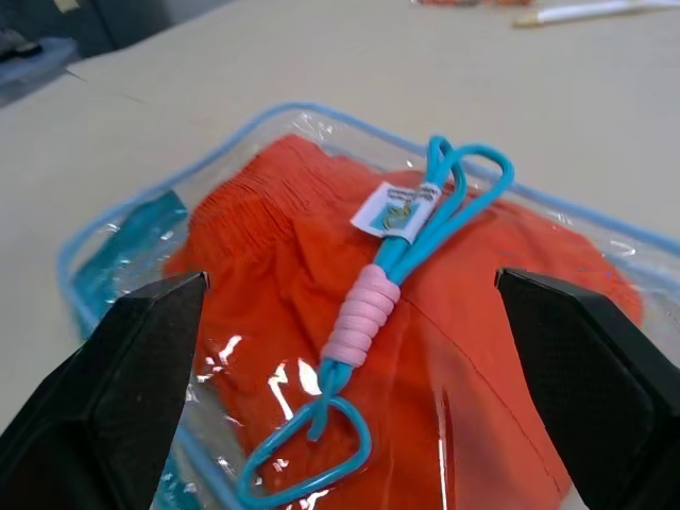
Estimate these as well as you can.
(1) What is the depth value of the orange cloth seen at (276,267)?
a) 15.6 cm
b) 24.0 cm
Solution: a
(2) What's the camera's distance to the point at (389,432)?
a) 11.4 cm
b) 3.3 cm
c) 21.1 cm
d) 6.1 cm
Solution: a
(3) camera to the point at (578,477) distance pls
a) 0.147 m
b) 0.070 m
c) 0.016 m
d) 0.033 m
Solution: b
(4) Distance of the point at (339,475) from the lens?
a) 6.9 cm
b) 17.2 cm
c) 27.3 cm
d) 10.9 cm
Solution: d
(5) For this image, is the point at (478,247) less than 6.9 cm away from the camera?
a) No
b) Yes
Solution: a
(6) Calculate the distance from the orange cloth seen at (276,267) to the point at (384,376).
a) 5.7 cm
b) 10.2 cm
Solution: a
